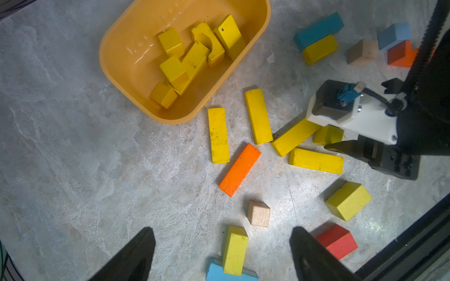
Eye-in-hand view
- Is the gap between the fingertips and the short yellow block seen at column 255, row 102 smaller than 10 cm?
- no
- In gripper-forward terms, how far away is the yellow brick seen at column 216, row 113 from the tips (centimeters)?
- 20.1 cm
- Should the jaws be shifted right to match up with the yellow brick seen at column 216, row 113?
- no
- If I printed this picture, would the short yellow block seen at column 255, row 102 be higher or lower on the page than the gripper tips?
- higher
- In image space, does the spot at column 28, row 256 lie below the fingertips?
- yes
